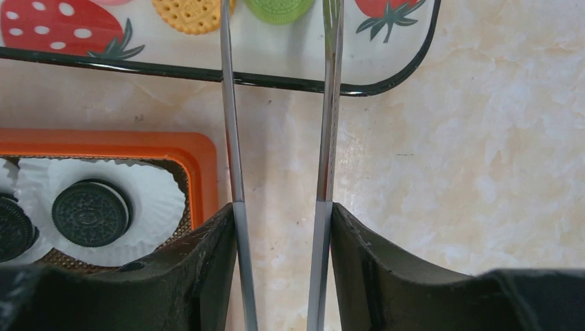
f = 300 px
Would the orange cookie be in the half of this photo touching the neighbouring image if the neighbour went on the left?
Yes

Someone facing the camera is told to glance toward the orange cookie. With 12 o'clock straight ahead, should they glance nearer 3 o'clock or 9 o'clock?
3 o'clock

